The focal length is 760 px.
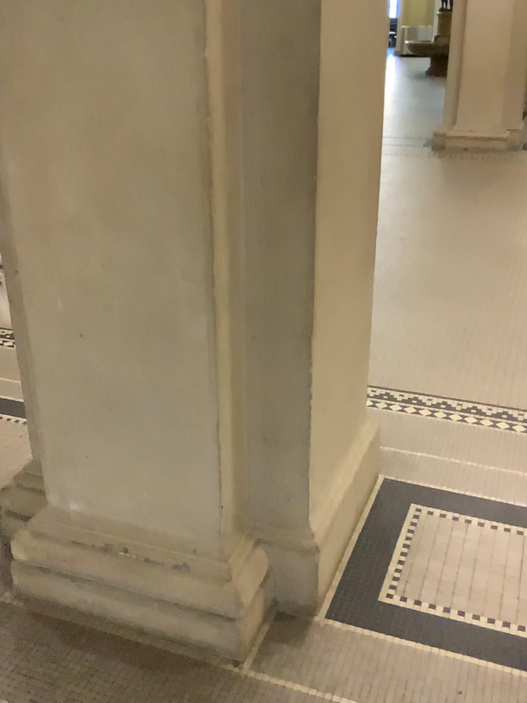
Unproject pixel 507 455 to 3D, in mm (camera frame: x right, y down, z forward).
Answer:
(910, 389, 2860)

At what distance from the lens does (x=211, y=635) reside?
1962 mm

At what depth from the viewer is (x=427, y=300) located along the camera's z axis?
4.40 meters

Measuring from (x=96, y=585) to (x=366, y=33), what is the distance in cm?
161

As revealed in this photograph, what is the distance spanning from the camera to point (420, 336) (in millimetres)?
3920

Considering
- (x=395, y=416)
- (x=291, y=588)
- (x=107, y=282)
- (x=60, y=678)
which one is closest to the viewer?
(x=107, y=282)

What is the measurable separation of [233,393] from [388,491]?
1.01 meters

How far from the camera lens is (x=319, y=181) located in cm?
170

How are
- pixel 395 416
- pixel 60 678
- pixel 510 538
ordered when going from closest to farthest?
pixel 60 678, pixel 510 538, pixel 395 416

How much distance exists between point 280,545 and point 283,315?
662mm

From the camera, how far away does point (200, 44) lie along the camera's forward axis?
4.92 ft

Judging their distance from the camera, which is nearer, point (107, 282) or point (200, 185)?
point (200, 185)

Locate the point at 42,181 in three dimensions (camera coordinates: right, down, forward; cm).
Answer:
(-51, -39, 174)

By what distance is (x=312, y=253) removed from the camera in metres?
1.77

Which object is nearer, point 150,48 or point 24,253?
point 150,48

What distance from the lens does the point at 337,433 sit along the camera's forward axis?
2.12 m

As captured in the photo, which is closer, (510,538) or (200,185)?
(200,185)

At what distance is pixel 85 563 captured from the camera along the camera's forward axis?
2.07 metres

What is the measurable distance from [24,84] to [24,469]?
1.49 meters

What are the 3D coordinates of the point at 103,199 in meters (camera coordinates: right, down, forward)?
(-0.35, -0.34, 1.69)

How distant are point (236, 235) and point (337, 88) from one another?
0.39m

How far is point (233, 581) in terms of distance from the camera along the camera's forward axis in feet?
6.38

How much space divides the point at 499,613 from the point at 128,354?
4.04ft
